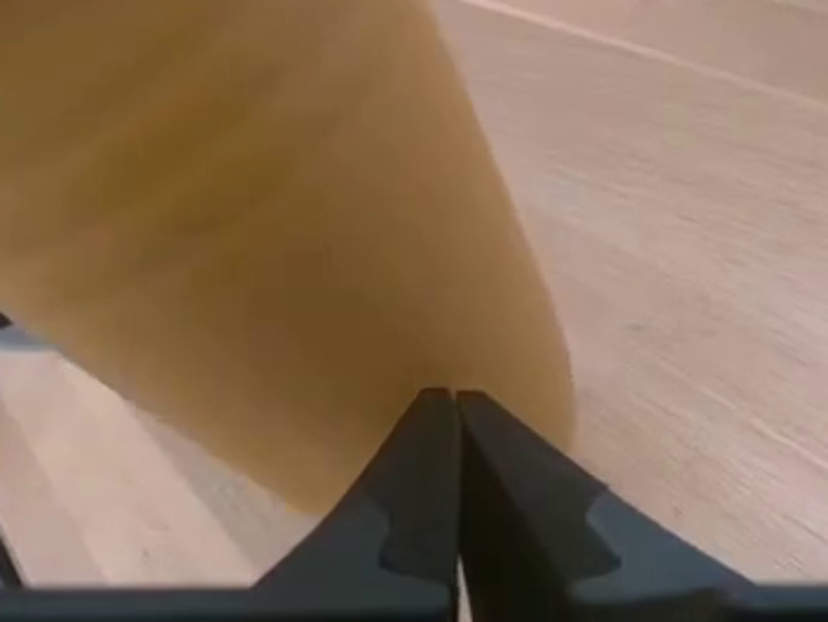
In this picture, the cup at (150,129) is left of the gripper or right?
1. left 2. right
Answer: 1. left
